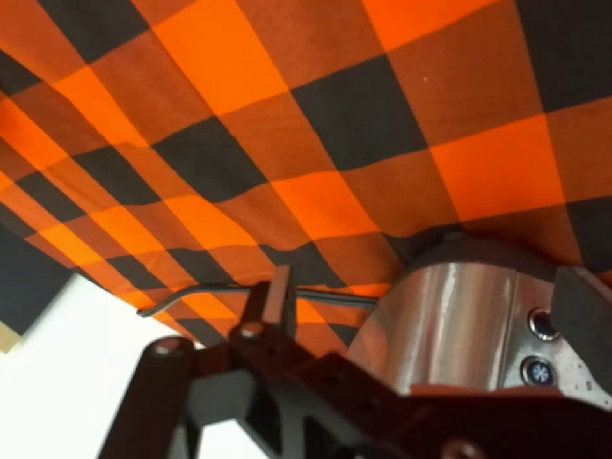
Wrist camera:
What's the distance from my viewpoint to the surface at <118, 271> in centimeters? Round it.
approximately 38 centimeters
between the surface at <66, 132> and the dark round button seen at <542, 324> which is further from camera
the surface at <66, 132>
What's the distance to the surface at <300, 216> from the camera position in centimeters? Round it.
approximately 23 centimeters
